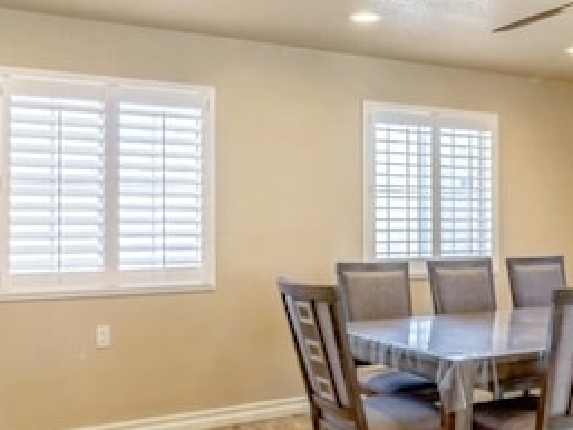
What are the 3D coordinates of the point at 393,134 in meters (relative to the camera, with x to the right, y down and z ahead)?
(0.80, -0.59, 5.43)

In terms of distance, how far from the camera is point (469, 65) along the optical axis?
5.62 m

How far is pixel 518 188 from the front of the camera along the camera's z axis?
19.7 ft

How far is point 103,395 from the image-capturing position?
4386mm

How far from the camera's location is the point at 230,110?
481 cm

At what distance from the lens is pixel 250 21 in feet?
14.4

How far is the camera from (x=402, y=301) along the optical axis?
4.26 m

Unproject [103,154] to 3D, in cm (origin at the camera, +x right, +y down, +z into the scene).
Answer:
(-105, -34, 439)

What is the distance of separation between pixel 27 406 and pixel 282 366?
5.26 ft

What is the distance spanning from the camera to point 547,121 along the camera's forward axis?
6.15 m

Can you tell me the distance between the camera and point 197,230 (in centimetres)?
468

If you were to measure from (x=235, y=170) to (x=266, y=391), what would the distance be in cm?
148

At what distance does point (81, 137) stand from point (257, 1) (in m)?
1.29

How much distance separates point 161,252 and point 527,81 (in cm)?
342

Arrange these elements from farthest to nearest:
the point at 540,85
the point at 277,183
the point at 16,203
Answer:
the point at 540,85 > the point at 277,183 > the point at 16,203

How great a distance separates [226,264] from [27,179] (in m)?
1.29

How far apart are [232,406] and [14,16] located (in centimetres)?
266

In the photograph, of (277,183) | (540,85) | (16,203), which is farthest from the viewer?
(540,85)

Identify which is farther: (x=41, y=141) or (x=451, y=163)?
(x=451, y=163)

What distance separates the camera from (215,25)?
449 centimetres

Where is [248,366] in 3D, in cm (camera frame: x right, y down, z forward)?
(-24, 100, 482)

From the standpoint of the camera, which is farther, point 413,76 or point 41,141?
point 413,76

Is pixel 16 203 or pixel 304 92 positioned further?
pixel 304 92
